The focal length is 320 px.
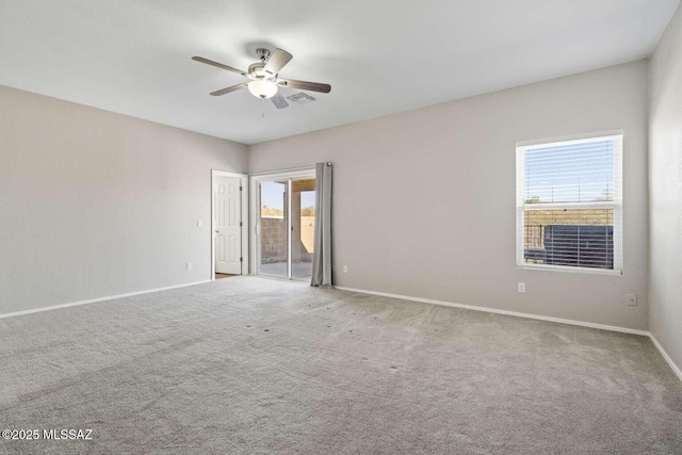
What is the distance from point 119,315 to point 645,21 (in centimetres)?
616

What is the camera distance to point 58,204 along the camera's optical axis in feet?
14.0

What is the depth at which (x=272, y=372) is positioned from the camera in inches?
97.8

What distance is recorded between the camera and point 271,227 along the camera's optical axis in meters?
6.92

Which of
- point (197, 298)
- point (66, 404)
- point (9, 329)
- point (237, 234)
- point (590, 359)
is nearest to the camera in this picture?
point (66, 404)

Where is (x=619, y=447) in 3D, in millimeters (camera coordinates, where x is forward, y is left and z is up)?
(1652, -1458, -1149)

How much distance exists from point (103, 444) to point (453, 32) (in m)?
3.81

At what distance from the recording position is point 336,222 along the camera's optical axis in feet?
18.4

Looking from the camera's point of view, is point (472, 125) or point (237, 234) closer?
point (472, 125)

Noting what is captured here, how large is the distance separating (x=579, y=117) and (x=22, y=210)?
6.80m

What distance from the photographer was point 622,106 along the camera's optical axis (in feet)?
10.9

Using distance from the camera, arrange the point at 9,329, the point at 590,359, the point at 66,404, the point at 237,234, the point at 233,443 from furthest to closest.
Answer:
the point at 237,234, the point at 9,329, the point at 590,359, the point at 66,404, the point at 233,443

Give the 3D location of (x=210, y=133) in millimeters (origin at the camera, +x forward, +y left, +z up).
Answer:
(6031, 2494, 1791)

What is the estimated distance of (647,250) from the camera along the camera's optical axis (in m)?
3.21

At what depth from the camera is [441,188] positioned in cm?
446

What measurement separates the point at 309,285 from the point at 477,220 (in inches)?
122

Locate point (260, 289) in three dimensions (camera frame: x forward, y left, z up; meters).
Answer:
(5.48, 1.40, -1.07)

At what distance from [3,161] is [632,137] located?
7181 mm

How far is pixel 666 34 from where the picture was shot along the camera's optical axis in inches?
107

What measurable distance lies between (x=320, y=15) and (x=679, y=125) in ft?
9.44

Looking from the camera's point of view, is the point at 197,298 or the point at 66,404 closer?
the point at 66,404

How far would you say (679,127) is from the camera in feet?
7.76

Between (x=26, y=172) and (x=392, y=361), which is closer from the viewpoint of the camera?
(x=392, y=361)
